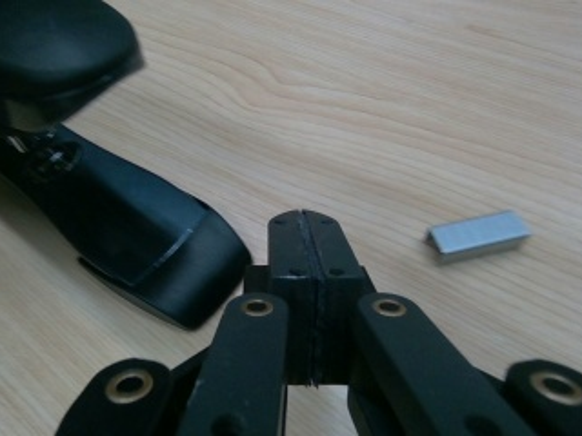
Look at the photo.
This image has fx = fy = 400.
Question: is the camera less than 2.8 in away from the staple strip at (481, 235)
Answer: No

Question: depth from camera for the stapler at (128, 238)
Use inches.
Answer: 6.1

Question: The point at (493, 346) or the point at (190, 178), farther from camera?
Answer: point at (190, 178)

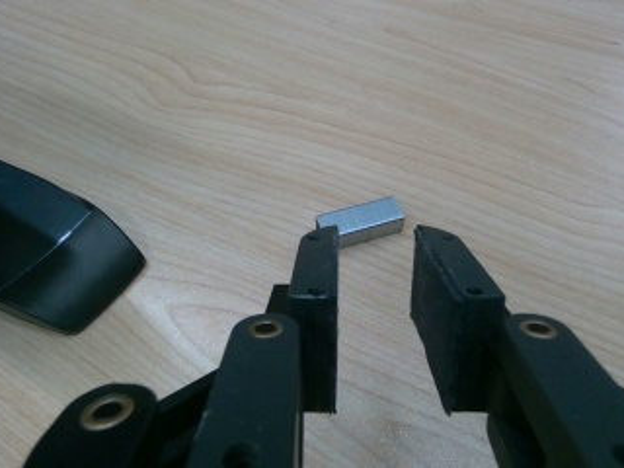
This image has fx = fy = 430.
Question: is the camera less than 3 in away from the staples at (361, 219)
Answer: No

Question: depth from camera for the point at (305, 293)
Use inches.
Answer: 3.0

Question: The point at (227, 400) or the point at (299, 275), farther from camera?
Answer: point at (299, 275)

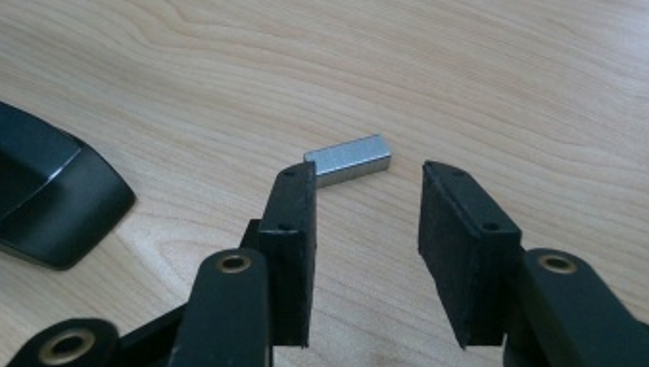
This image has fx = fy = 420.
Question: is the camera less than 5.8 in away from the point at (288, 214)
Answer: Yes

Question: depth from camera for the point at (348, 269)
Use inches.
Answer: 6.1

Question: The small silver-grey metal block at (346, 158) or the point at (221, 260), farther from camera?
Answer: small silver-grey metal block at (346, 158)

